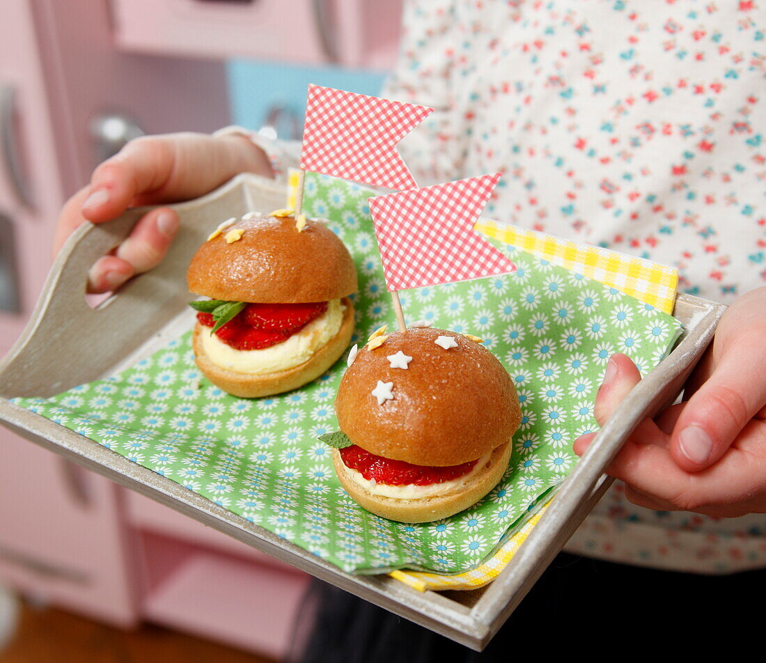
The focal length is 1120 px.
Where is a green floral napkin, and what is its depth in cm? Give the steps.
Pixel: (287, 426)
Edge pixels: (21, 403), (673, 339)
Span in pixels = sqrt((673 - 21)^2 + (403 - 339)^2) = 655 px
Actual span ≈ 26.2 cm
Depth = focal length * actual span / span in pixels = 1120 * 26.2 / 655 = 44.8 cm
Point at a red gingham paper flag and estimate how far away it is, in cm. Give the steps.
Pixel: (435, 234)
Edge pixels: (378, 242), (475, 230)
Span in pixels = sqrt((475 - 378)^2 + (242 - 230)^2) = 98 px
Actual span ≈ 3.6 cm
Depth = focal length * actual span / span in pixels = 1120 * 3.6 / 98 = 41.1 cm
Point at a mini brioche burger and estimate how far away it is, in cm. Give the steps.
Pixel: (423, 424)
Edge pixels: (381, 515), (462, 335)
Span in pixels = sqrt((462 - 381)^2 + (515 - 335)^2) = 197 px
Actual span ≈ 7.2 cm
Depth = focal length * actual span / span in pixels = 1120 * 7.2 / 197 = 40.9 cm
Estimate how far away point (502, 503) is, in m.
0.42
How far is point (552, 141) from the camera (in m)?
0.51
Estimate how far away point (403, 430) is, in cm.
40.2
